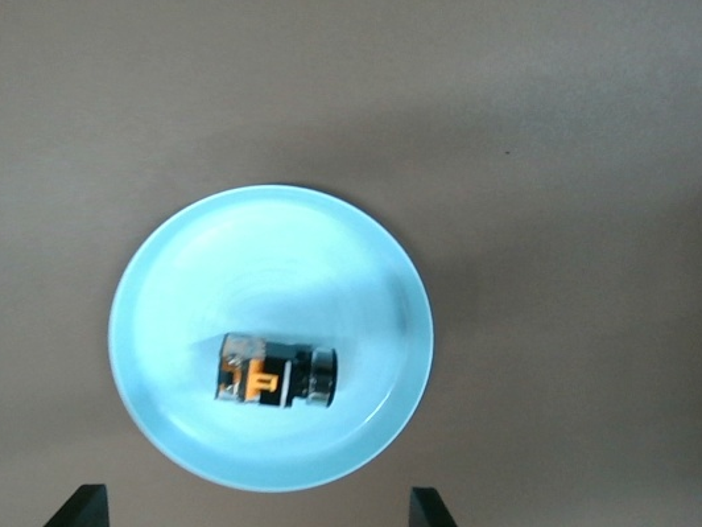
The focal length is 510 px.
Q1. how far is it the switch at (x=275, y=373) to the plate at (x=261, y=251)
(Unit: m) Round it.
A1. 0.07m

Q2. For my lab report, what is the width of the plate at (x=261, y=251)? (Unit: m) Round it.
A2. 0.18m

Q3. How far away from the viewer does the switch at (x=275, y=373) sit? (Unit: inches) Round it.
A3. 11in

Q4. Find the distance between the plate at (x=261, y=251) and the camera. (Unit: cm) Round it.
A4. 29cm

